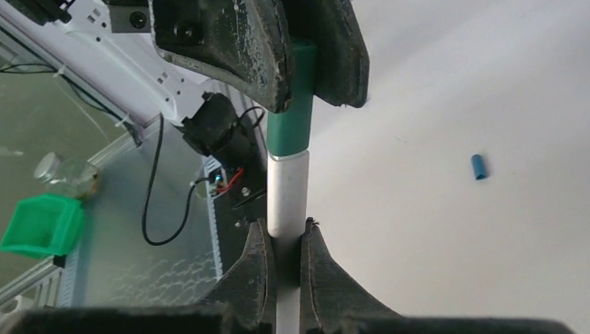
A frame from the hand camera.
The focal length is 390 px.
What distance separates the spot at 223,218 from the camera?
63.1 centimeters
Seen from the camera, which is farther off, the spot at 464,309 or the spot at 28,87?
The spot at 28,87
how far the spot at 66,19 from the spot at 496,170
51.6 centimeters
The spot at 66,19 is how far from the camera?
44.1 centimeters
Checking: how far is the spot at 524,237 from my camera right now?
39.5 centimeters
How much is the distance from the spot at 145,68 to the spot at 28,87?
48.3 centimeters
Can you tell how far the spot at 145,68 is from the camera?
50.6 centimeters
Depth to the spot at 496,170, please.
44.9 centimeters
